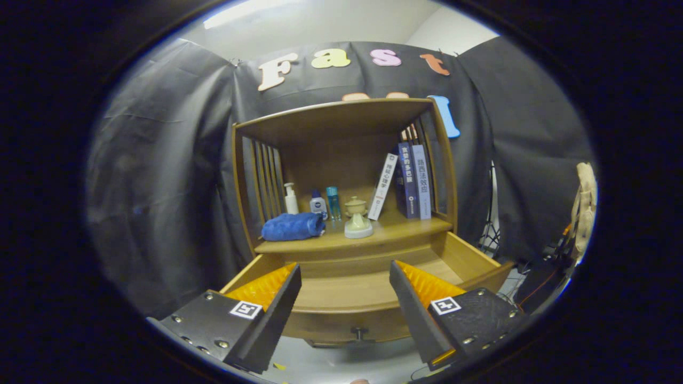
camera to point x=478, y=143 distance pls
1) 137.1 centimetres
2) 253.0 centimetres
3) 74.3 centimetres
Answer: 3
How far back from the lens is point x=304, y=96?
1) 76.5 centimetres
2) 120.8 centimetres
3) 190.6 centimetres
4) 48.5 centimetres
Answer: 1
How much distance separates the camera from point x=447, y=305?
1) 4.1 centimetres
2) 6.1 centimetres
Answer: 2
How far back from the lens is point x=328, y=210?
1) 502.7 centimetres
2) 71.9 centimetres
3) 262.9 centimetres
4) 137.5 centimetres
Answer: 2
In terms of distance from the camera, does point x=260, y=300 exceed point x=249, y=104?
1) Yes
2) No
Answer: 2
Length of the straight line joining point x=447, y=305 and point x=446, y=277?
1) 3.6 centimetres
2) 16.4 centimetres
3) 7.7 centimetres
4) 35.1 centimetres
Answer: 4
